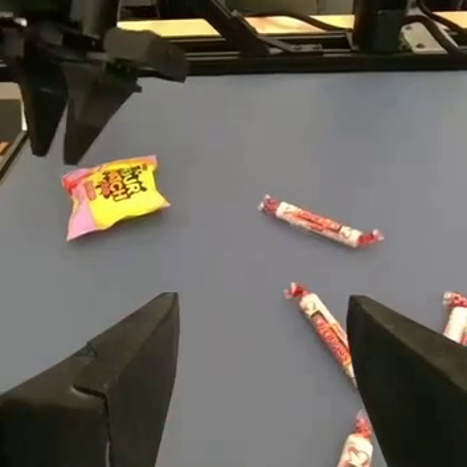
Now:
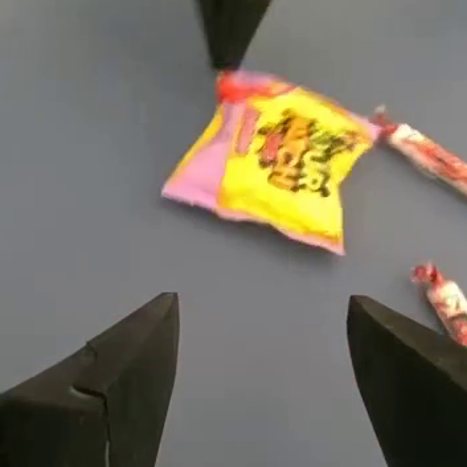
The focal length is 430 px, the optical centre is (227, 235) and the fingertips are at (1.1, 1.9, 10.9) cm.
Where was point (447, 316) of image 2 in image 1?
[309, 315]
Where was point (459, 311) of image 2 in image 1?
[315, 310]
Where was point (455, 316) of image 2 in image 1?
[314, 314]
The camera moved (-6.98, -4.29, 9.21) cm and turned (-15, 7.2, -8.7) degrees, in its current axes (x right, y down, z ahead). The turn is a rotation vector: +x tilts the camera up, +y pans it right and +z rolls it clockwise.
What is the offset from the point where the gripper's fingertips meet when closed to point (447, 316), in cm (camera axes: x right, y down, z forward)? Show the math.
In image 1: (309, 315)
Lens distortion: small
Corrected for the turn = (309, 315) rotated by (15, -7.2, 8.7) degrees = (249, 208)
Disparity in x = 249 - 447 = -198 px
Pixels from centre = 249 - 227 = 22 px
Depth = (focal length * move right - pixels from centre * move ahead) / disparity = (430 * (-6.98) - 22 * 9.21) / (-198) = (-3001.4 - 202.62) / (-198) = -3204.02 / (-198) = 16.2 cm
Right of the camera = (x - centre x) * depth / focal length = (447 - 227) * 16.2 / 430 = 8.3 cm
Down from the camera = (y - centre y) * depth / focal length = (316 - 235) * 16.2 / 430 = 3.1 cm
From the fingertips = (right, down, depth) - fingertips = (8.3, 3.1, 16.2) - (1.1, 1.9, 10.9) = (7.2, 1.2, 5.3) cm
Between the fingers? no
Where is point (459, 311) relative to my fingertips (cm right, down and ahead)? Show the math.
In image 1: (315, 310)
Lens distortion: small
Corrected for the turn = (315, 310) rotated by (15, -7.2, 8.7) degrees = (255, 205)
Disparity in x = 255 - 459 = -204 px
Pixels from centre = 255 - 227 = 28 px
Depth = (focal length * move right - pixels from centre * move ahead) / disparity = (430 * (-6.98) - 28 * 9.21) / (-204) = (-3001.4 - 257.88) / (-204) = -3259.28 / (-204) = 16.0 cm
Right of the camera = (x - centre x) * depth / focal length = (459 - 227) * 16.0 / 430 = 8.6 cm
Down from the camera = (y - centre y) * depth / focal length = (311 - 235) * 16.0 / 430 = 2.8 cm
From the fingertips = (right, down, depth) - fingertips = (8.6, 2.8, 16.0) - (1.1, 1.9, 10.9) = (7.5, 0.9, 5.1) cm
Between the fingers? no
